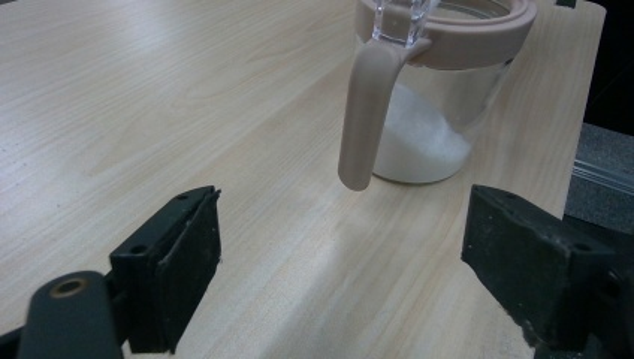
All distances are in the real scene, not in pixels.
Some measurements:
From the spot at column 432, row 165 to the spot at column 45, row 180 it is 9.1 inches.
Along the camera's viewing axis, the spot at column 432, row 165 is 7.3 inches out.
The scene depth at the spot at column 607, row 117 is 38.9 inches.
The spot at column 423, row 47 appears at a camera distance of 5.1 inches.
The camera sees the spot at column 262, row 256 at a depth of 6.4 inches.
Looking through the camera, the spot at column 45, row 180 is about 7.6 inches away.
